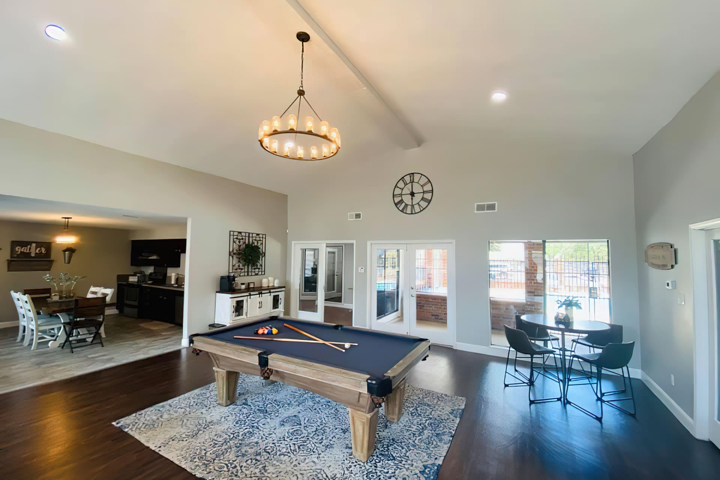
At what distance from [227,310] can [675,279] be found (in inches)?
258

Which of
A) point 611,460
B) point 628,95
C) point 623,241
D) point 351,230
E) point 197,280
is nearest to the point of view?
point 611,460

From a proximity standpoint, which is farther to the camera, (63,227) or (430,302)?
(63,227)

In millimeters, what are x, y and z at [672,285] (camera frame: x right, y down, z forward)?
(3475, 503, 3418)

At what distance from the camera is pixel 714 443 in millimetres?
2842

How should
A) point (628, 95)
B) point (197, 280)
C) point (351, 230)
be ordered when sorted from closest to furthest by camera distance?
point (628, 95)
point (197, 280)
point (351, 230)

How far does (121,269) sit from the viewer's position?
8.84 m

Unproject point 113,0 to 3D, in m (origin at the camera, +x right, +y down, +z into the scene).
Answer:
(-2.07, -2.01, 2.58)

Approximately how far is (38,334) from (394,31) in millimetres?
7353

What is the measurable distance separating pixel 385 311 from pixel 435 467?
3974 millimetres

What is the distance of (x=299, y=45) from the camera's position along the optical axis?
10.9 feet

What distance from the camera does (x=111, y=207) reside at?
179 inches

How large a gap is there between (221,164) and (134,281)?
5.12 m

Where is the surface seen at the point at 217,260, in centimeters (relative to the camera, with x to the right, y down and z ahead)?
(-282, 41, 607)

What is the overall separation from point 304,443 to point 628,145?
5394 millimetres

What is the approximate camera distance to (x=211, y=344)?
3164 millimetres

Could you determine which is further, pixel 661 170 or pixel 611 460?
pixel 661 170

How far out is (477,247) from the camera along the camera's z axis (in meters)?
5.52

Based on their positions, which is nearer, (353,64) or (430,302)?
(353,64)

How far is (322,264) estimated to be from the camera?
7359 millimetres

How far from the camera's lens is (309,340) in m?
3.40

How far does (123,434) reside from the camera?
290cm

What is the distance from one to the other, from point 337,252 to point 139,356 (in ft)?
16.9
